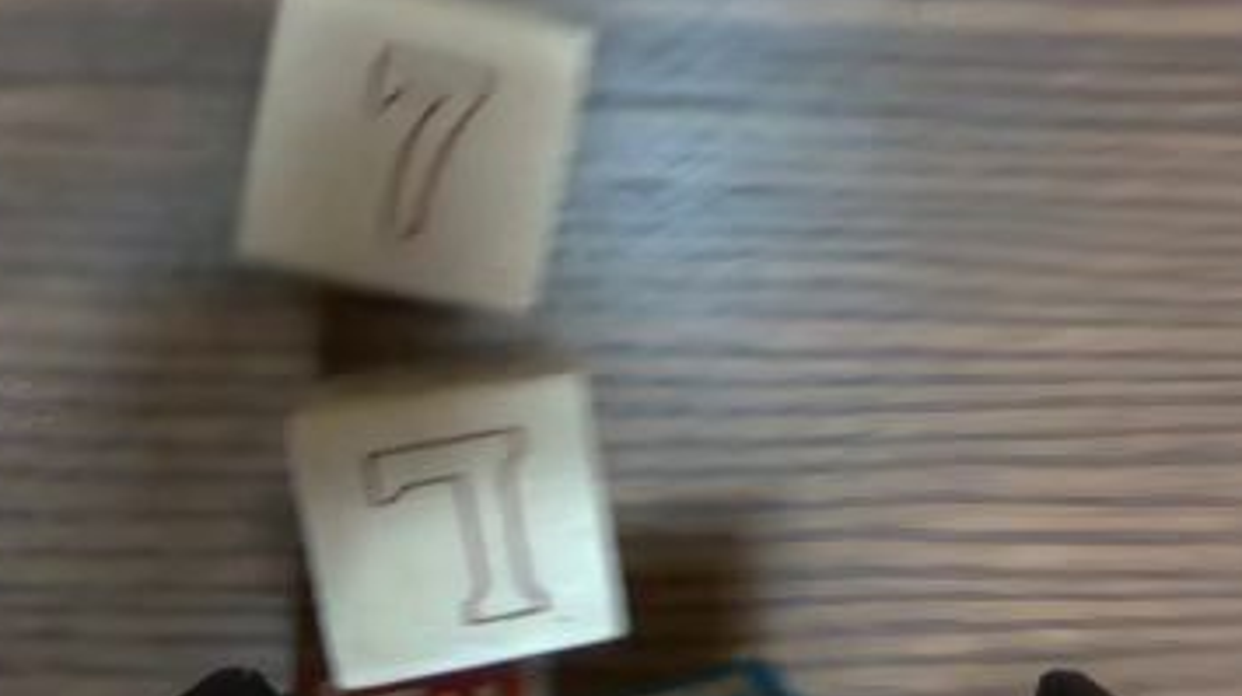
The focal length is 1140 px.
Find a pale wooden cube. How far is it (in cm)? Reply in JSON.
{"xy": [421, 82], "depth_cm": 11.1}
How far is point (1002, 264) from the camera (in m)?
0.155
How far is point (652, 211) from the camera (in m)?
0.147
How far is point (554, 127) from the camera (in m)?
0.113
